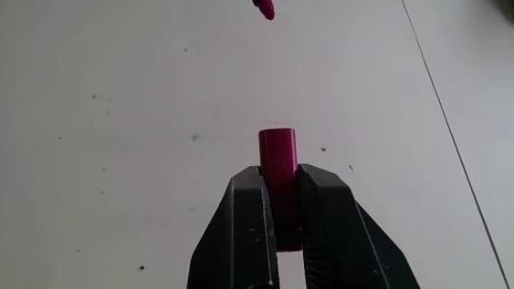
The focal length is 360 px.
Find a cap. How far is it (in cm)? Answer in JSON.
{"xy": [277, 151], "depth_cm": 9.7}
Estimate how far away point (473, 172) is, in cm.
27.5
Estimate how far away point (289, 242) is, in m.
0.088
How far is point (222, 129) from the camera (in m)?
0.208
